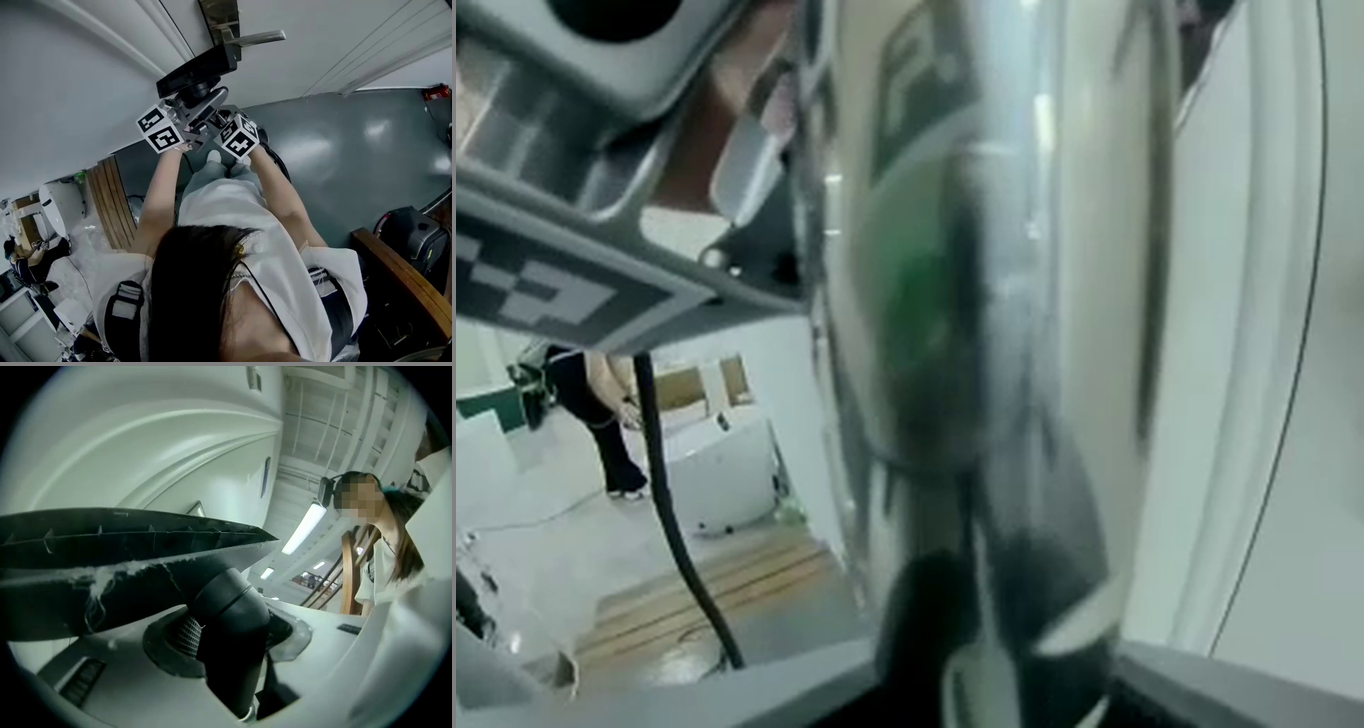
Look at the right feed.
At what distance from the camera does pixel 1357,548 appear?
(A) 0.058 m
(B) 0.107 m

B

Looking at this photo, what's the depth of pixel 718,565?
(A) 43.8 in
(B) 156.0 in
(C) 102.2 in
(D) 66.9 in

D

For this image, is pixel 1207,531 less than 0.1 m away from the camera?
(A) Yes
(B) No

B

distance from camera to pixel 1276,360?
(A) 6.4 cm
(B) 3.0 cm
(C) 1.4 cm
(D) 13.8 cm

D

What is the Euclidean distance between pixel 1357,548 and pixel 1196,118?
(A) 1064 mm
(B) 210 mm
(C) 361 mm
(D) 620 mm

B

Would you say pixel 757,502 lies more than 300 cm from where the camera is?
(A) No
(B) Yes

A

